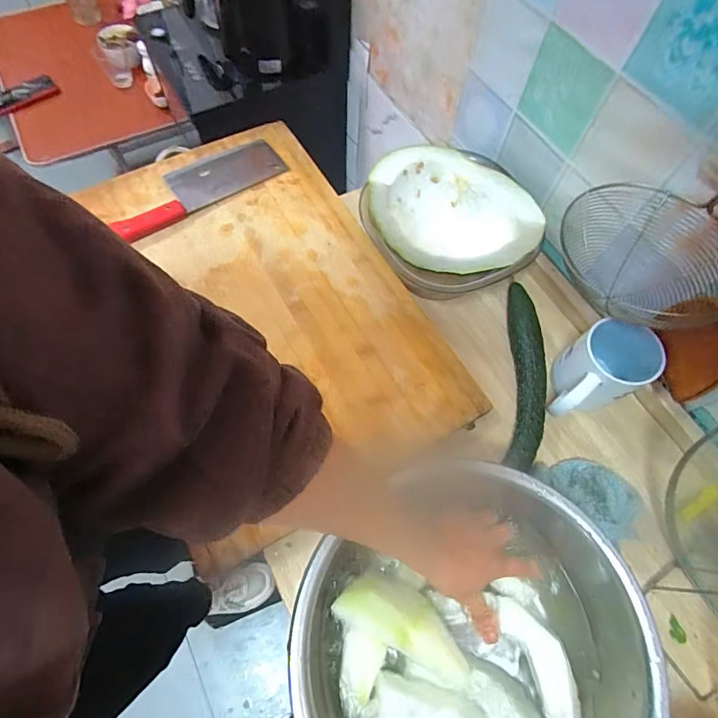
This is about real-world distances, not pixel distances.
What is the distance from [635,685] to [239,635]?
938 mm

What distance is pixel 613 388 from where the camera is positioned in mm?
452

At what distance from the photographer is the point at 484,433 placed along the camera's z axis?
50.6 cm

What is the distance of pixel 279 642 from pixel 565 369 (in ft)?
3.137

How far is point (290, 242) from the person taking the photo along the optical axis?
0.583m

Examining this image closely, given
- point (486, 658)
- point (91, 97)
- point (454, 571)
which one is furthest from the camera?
point (91, 97)

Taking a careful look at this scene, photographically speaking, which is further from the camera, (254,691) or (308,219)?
(254,691)

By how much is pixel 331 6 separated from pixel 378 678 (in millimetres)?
1030

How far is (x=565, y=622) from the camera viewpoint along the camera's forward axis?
0.410 meters

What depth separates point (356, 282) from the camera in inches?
22.09

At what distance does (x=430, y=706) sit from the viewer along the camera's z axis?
355 millimetres

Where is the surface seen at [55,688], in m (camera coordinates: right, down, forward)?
(-0.123, 0.133, 0.169)

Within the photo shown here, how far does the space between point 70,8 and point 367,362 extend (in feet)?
4.935

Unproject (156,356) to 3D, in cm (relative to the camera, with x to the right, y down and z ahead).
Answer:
(-7.6, -0.1, 15.7)

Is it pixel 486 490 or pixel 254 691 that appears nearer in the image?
pixel 486 490

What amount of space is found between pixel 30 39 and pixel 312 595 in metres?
1.691

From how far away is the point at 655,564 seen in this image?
0.451 metres

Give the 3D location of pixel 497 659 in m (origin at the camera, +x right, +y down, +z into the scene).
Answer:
(0.131, 0.283, 0.396)

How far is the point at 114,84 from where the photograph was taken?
1123mm

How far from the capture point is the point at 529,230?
499 mm

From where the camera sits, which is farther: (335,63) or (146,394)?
(335,63)

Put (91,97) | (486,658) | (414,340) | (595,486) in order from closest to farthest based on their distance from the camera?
(486,658), (595,486), (414,340), (91,97)

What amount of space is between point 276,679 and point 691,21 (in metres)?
1.293
